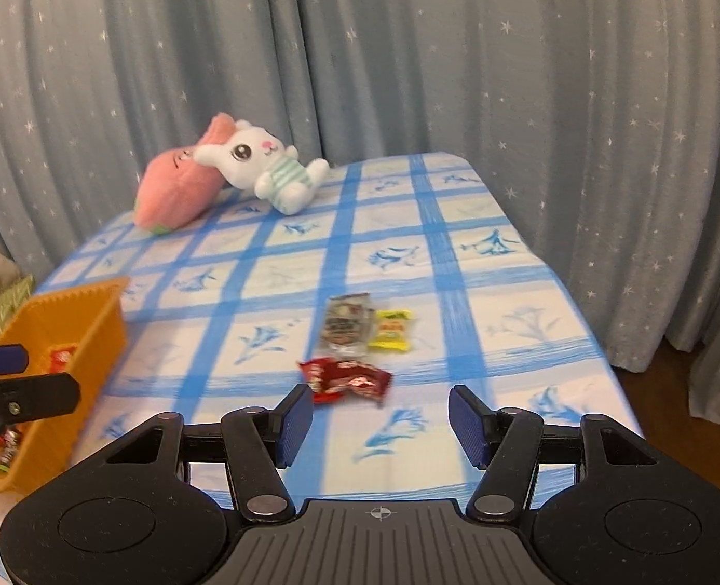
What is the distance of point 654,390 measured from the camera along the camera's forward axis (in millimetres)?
986

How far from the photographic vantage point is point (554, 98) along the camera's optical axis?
0.672 m

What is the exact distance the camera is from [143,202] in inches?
21.64

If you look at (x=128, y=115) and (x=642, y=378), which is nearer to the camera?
(x=128, y=115)

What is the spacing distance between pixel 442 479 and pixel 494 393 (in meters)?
0.078

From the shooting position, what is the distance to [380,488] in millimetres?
218

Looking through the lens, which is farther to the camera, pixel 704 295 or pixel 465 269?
pixel 704 295

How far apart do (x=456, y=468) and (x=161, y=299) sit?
39.7 centimetres

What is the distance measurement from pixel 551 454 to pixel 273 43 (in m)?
0.790

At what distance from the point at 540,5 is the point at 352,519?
86.0cm

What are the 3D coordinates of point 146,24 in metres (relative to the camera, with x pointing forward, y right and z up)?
(0.598, -0.474, 0.584)

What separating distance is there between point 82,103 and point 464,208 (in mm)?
917

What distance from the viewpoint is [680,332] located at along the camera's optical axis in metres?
1.009

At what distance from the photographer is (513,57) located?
639 mm

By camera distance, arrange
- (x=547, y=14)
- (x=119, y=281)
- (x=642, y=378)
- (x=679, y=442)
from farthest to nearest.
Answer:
(x=642, y=378), (x=679, y=442), (x=547, y=14), (x=119, y=281)

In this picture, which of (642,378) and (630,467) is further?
(642,378)

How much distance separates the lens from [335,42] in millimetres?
642

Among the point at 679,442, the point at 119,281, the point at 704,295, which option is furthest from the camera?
the point at 704,295

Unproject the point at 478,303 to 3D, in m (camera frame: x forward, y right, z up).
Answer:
(0.342, 0.108, -0.010)

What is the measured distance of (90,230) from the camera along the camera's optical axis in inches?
35.61

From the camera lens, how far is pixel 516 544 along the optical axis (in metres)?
0.045

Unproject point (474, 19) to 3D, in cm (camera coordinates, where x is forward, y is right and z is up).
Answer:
(61.4, 22.2, 55.2)

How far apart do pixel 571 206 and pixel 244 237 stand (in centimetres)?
80.2
